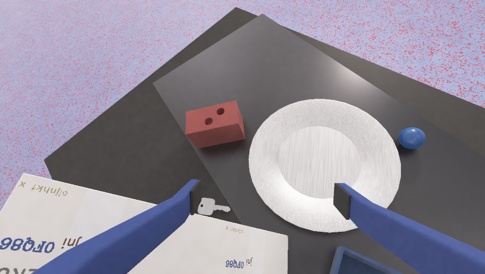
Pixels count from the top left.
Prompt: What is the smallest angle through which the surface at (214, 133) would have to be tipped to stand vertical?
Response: 0 degrees

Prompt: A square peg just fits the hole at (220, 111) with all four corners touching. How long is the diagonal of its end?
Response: 1.3 centimetres

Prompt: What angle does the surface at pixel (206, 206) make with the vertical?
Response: 90 degrees

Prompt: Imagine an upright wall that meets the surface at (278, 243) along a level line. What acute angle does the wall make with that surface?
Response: 33 degrees

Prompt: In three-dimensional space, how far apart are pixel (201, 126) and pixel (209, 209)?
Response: 11.8 centimetres

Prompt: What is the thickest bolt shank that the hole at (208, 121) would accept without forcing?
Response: 1.3 centimetres

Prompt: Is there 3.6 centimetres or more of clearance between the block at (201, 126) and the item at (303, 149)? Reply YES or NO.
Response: NO

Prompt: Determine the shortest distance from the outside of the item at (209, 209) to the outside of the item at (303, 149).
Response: 4.6 centimetres

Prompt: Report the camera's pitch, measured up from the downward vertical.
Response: 32 degrees

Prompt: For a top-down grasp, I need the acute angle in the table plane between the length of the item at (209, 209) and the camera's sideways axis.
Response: 10 degrees

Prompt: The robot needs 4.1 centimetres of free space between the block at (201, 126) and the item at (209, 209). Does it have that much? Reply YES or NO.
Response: YES

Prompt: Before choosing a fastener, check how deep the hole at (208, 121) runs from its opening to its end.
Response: 0.9 centimetres

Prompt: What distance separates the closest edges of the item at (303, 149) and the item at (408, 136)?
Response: 1.0 centimetres

